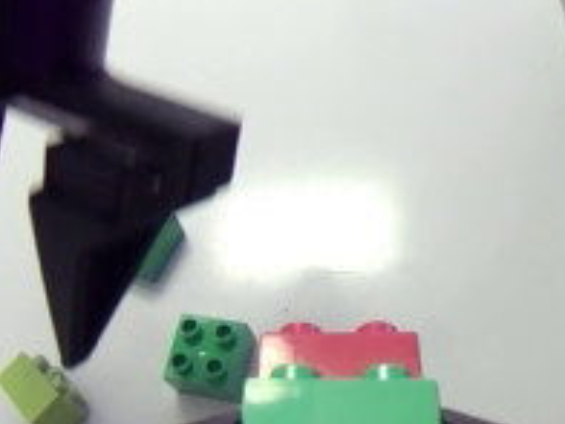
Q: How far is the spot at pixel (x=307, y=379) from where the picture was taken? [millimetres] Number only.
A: 110
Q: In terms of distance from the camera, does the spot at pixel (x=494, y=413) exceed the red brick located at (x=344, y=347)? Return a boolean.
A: True
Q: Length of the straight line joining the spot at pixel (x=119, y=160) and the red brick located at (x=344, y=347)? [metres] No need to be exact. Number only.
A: 0.08
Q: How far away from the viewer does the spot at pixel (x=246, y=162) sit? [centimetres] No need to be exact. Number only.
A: 35
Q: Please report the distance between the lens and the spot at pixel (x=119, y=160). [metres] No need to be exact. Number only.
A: 0.16
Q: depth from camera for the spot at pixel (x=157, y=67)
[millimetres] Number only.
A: 408
